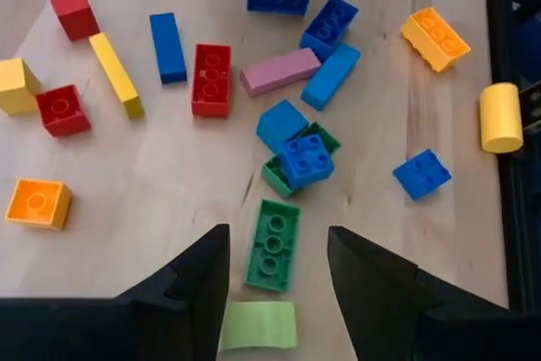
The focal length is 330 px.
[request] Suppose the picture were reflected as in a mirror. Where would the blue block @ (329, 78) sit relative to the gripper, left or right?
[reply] Left
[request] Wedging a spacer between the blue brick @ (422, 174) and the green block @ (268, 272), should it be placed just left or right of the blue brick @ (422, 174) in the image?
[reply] Left
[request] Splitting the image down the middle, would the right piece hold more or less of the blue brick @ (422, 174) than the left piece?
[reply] More
